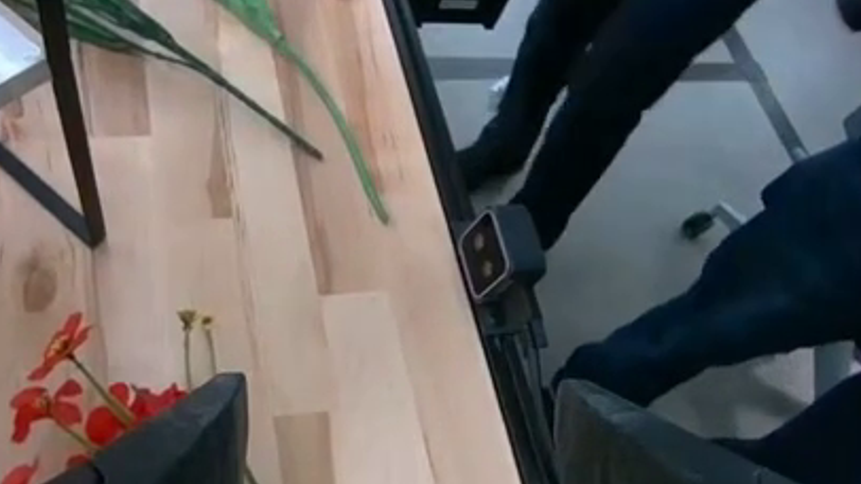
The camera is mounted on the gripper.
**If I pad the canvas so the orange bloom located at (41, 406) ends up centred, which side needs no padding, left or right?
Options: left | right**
right

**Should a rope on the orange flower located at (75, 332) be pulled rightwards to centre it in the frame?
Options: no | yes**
yes

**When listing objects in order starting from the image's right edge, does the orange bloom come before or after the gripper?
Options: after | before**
after

